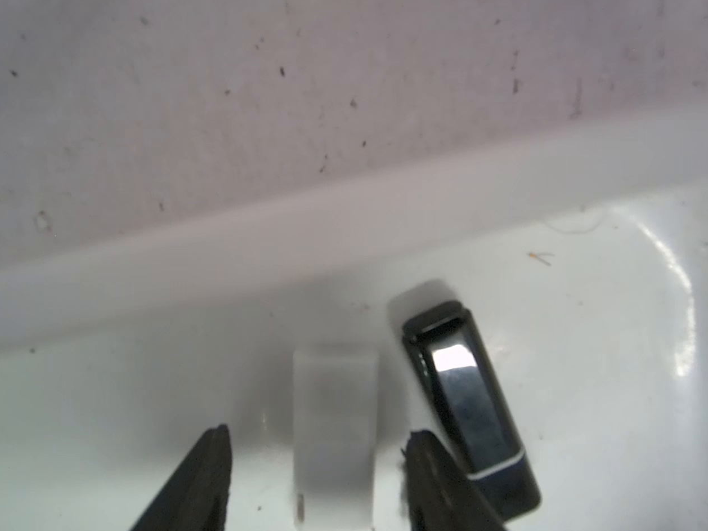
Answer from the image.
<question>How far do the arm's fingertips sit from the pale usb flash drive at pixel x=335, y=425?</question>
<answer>0.6cm.</answer>
